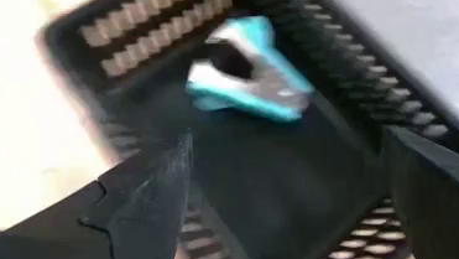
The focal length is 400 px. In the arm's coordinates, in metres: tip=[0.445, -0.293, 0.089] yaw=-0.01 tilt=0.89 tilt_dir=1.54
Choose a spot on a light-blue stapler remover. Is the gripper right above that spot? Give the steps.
Light-blue stapler remover: at (245, 84)
Spot straight below the gripper: (274, 208)
Error right in the picture ≈ -0.014 m
Error up in the picture ≈ 0.054 m
Picture right, in the arm's axes = (cos(yaw), sin(yaw)) = (cos(-0.01), sin(-0.01)) = (1.000, -0.010)
Picture up, in the arm's axes = (-sin(yaw), cos(yaw)) = (0.010, 1.000)
Move = error right × picture right + error up × picture up = -0.014 × (1.000, -0.010) + 0.054 × (0.010, 1.000) = (-0.013, 0.054) m
Goal = tip + move = (0.445, -0.293) + (-0.013, 0.054) = (0.432, -0.239) m
Length of the move = √((-0.013)² + 0.054²) = 0.056 m
Lined up (within 0.02 m)? 0.056 ≥ 0.02, so no
